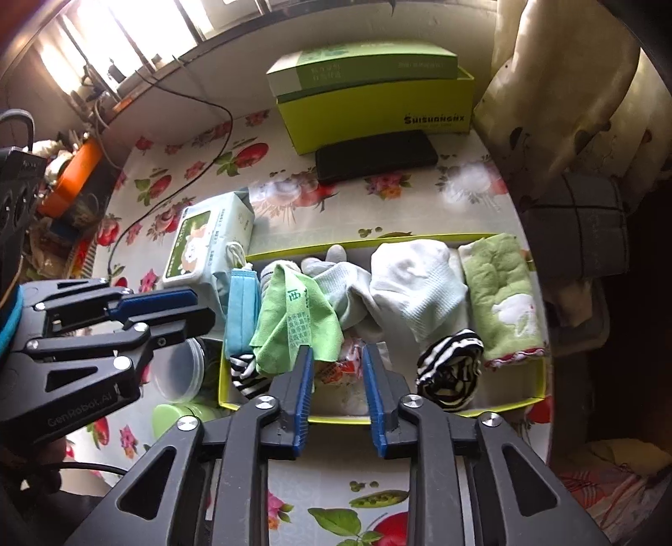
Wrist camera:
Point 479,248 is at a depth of 7.6 inches.
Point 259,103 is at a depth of 16.8 inches.
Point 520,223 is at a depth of 9.1 inches.
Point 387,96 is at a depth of 10.6 inches.
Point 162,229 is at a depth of 14.9 inches.
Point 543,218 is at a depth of 15.0 inches.
